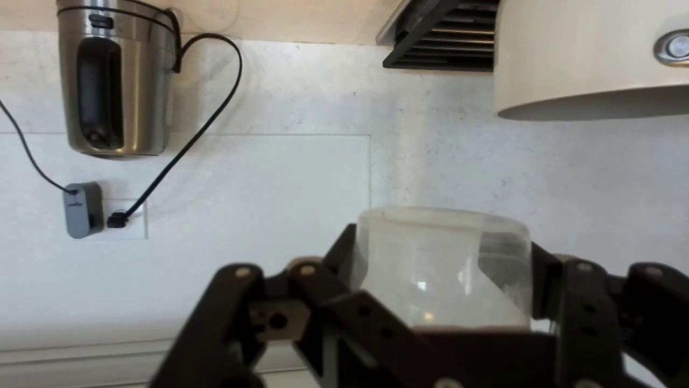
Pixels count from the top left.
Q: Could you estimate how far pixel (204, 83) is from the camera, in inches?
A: 25.9 inches
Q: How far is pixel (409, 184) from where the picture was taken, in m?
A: 0.736 meters
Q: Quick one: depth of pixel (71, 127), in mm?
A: 494 millimeters
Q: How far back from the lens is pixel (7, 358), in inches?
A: 25.1 inches
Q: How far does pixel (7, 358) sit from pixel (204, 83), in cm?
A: 54.7 centimeters
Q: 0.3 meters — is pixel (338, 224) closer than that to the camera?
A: no
